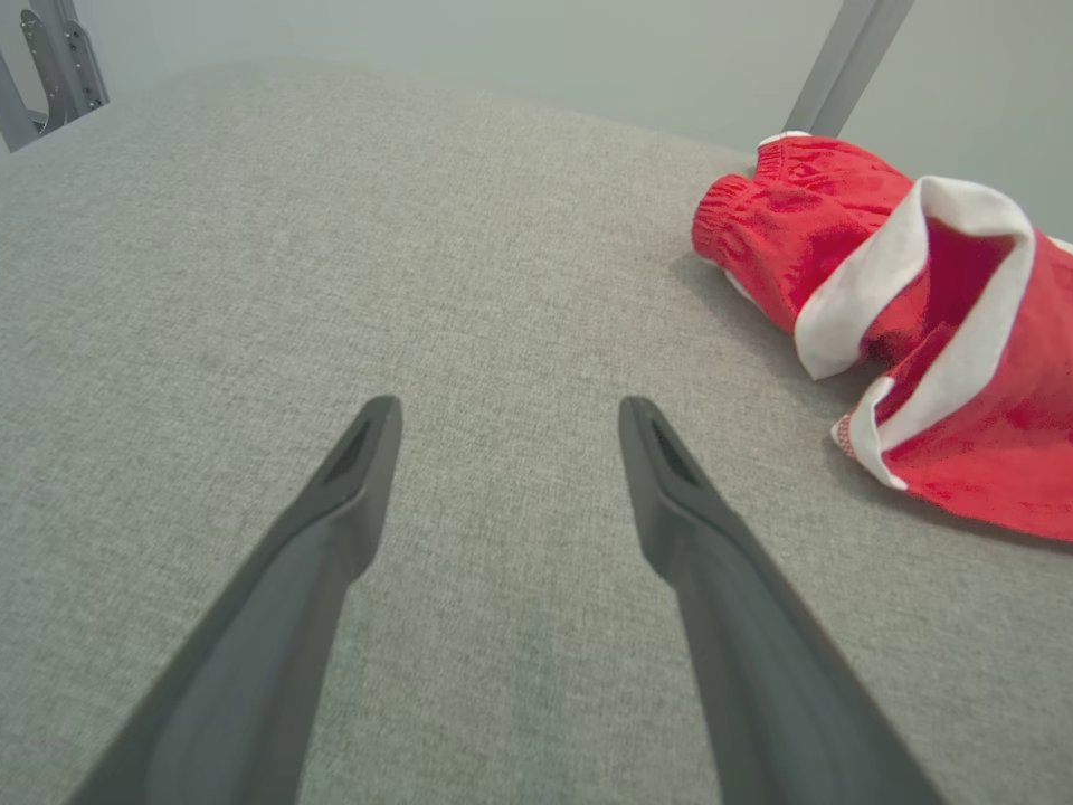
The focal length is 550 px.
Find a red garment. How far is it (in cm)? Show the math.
Pixel: (1036, 342)
Edge pixels: (867, 470), (994, 190)
Apparent span = √((994 - 867)² + (470 - 190)²) = 307 px
Actual span ≈ 9.0 cm
Distance = focal length · actual span / apparent span = 550 · 9.0 / 307 = 16.1 cm
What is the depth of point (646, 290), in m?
0.227
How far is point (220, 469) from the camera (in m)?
0.152
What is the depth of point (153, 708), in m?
0.055
